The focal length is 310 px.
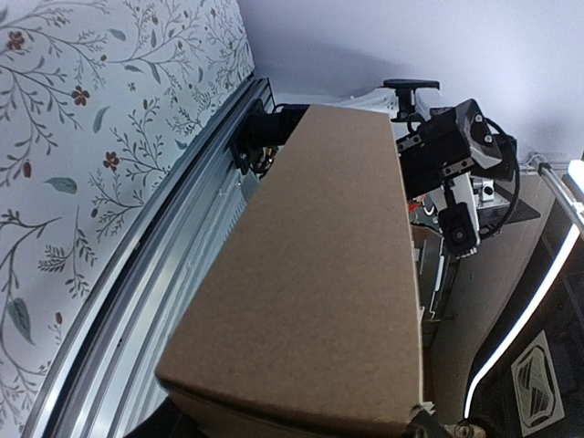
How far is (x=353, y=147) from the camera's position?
13.3 centimetres

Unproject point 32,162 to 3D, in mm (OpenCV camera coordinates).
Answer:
(-172, -34, 158)

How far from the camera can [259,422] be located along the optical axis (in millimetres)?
49

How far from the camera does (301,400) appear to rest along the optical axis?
0.159 feet

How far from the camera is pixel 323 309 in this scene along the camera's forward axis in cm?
6.5

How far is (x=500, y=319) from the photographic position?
3215 mm

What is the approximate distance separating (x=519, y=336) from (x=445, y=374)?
2.403 meters

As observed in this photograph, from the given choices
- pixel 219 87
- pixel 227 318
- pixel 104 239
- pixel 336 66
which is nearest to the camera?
pixel 227 318

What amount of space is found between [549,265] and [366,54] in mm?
3036

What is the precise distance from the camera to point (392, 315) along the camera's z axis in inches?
2.45

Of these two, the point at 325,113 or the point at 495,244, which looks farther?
the point at 495,244

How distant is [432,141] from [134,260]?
0.317 metres

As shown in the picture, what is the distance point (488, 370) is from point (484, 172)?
4.273 m

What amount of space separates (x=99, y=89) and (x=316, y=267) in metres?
0.251

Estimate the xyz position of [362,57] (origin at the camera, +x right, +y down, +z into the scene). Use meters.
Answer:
(0.165, -0.352, 0.624)

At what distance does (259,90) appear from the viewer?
639mm

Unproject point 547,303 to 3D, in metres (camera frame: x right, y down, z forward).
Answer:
(2.560, 0.883, 2.257)

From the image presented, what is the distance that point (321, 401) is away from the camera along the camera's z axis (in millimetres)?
48

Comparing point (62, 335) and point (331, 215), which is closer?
point (331, 215)

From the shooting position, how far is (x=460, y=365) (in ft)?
13.457

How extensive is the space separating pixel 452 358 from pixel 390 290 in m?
5.679

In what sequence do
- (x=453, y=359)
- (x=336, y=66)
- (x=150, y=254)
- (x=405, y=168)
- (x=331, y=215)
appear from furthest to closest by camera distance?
(x=453, y=359) → (x=336, y=66) → (x=405, y=168) → (x=150, y=254) → (x=331, y=215)

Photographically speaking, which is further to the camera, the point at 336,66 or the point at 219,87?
the point at 336,66
